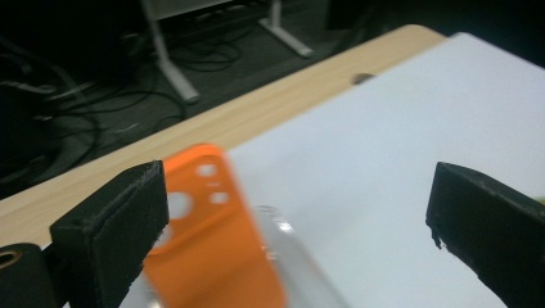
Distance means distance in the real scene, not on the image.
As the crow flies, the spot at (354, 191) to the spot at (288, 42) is 157.9 centimetres.
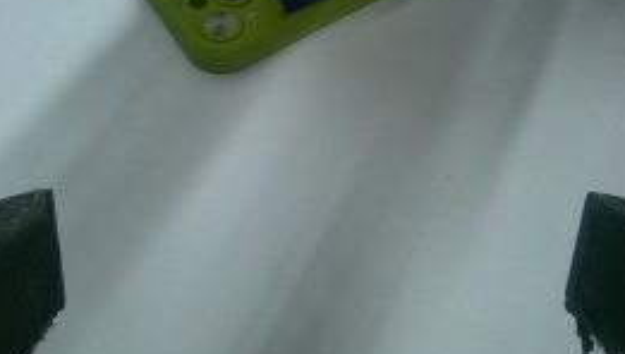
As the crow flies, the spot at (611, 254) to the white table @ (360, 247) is 10.3 centimetres.
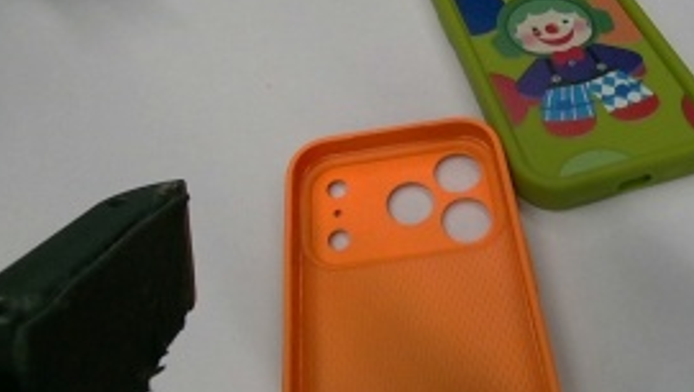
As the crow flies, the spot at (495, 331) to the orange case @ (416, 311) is 2.5 centimetres.
